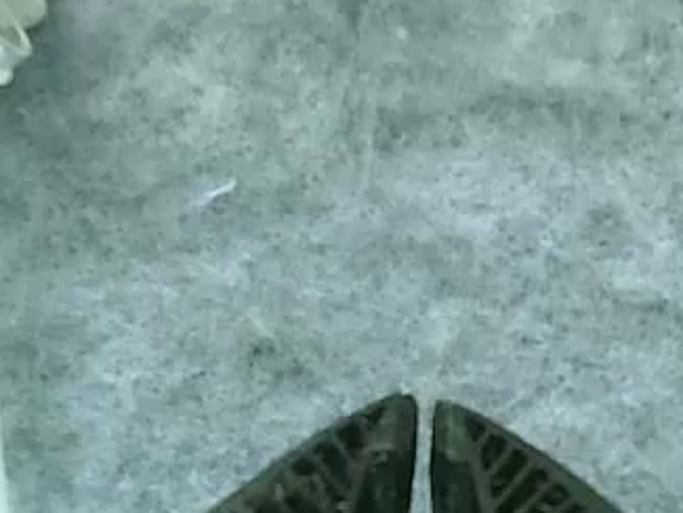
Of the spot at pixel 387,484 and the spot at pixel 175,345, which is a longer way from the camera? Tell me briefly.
The spot at pixel 175,345 is more distant.
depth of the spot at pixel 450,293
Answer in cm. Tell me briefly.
13.9 cm from the camera.
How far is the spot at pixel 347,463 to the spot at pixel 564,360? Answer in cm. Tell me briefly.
Straight line: 3.8 cm.
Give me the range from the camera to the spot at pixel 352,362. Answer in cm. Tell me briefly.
Around 14.1 cm.
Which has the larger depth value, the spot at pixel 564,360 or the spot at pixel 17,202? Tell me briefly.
The spot at pixel 17,202 lies farther out.
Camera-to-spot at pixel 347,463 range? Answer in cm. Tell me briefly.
Roughly 11.5 cm.
